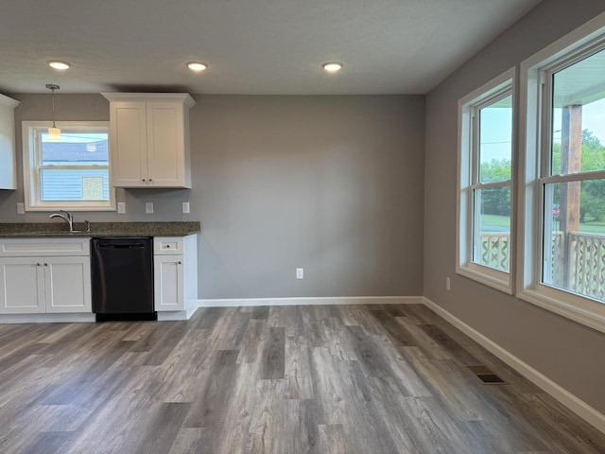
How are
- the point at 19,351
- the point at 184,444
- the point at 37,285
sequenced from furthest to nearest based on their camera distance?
the point at 37,285 > the point at 19,351 > the point at 184,444

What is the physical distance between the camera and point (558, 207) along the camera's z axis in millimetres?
2320

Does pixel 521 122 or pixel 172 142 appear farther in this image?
pixel 172 142

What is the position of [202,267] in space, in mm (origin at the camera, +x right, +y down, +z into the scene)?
(-1147, 462, 4254)

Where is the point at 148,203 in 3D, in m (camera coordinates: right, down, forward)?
(-1.74, -0.26, 4.18)

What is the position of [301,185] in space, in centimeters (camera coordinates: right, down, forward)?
(-2, -47, 426)

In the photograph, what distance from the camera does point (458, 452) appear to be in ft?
5.57

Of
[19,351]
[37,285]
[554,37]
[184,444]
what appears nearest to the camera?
[184,444]

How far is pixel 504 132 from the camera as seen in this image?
2848 millimetres

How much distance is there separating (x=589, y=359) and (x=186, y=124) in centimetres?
393

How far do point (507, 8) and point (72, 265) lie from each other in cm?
417

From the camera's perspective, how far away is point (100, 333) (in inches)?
133

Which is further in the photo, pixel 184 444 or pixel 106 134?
pixel 106 134

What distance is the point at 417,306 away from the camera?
418cm

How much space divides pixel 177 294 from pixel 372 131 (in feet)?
9.10

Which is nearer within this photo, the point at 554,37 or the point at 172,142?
the point at 554,37

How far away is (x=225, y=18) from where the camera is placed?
8.10 feet

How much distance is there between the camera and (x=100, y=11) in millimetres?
2367

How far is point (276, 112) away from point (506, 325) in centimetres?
309

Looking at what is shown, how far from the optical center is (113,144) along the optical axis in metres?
3.84

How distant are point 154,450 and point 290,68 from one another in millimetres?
3046

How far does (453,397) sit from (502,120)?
2082mm

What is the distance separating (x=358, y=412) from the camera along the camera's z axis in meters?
2.03
